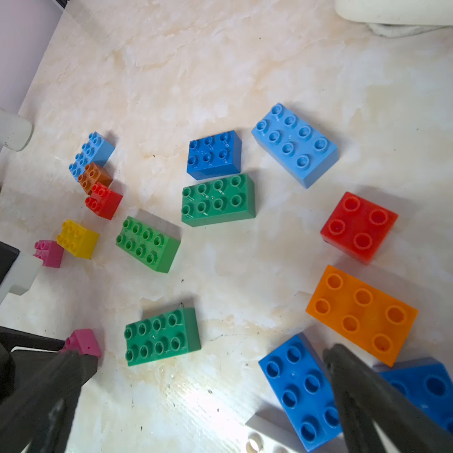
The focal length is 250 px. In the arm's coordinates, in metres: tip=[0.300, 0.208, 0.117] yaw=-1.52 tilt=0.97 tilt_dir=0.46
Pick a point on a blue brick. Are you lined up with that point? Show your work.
Blue brick: at (297, 388)
Going straight down, the gripper lands at: (275, 353)
Gap right in the image ≈ 0.012 m
Gap up in the image ≈ -0.018 m
Image right, in the arm's axes = (cos(yaw), sin(yaw)) = (cos(-1.52), sin(-1.52)) = (0.051, -0.999)
Image up, in the arm's axes = (-sin(yaw), cos(yaw)) = (0.999, 0.051)
Move = gap right · image right + gap up · image up = 0.012 · (0.051, -0.999) + (-0.018) · (0.999, 0.051) = (-0.017, -0.013) m
Target = tip + move = (0.300, 0.208) + (-0.017, -0.013) = (0.283, 0.195) m
Length of the move = √((-0.017)² + (-0.013)²) = 0.021 m
Lined up (within 0.02 m)? 0.021 ≥ 0.02, so no
